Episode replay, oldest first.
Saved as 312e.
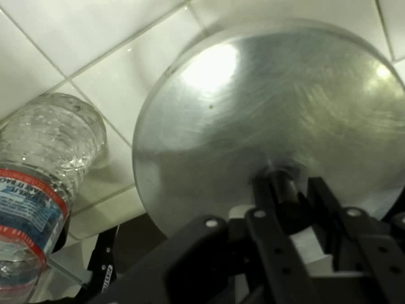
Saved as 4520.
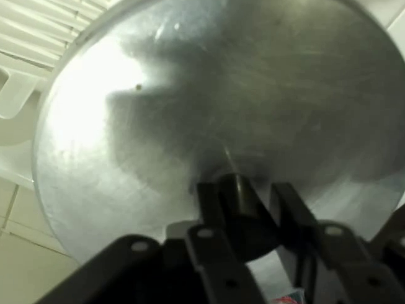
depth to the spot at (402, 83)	16 centimeters
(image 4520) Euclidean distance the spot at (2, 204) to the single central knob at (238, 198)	48 centimeters
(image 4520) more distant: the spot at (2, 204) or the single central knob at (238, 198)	The spot at (2, 204)
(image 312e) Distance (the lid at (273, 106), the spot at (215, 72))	3 centimeters
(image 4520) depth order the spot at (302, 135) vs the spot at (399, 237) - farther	The spot at (302, 135)
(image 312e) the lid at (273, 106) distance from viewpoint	15 centimeters
